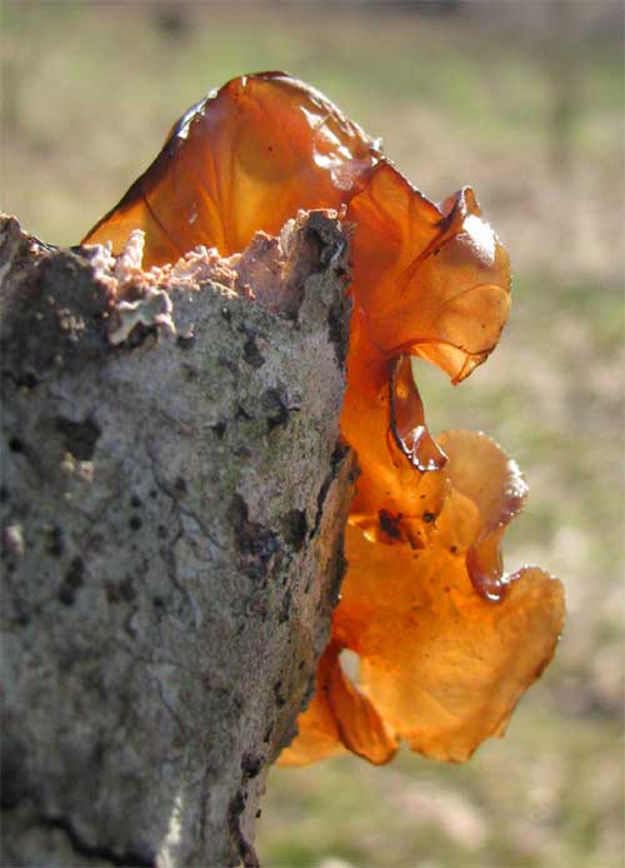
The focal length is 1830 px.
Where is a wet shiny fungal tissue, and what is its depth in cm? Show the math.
Position in the image: (409, 473)
Opposite edges: (249, 78), (484, 738)
Size in the image = sqrt((484 - 249)**2 + (738 - 78)**2) = 701 px
Real size ~ 6.0 cm
Distance from the camera = focal length * real size / size in the image = 1830 * 6.0 / 701 = 15.7 cm
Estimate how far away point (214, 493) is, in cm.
13.5
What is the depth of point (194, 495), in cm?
13.3
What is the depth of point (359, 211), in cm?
15.2
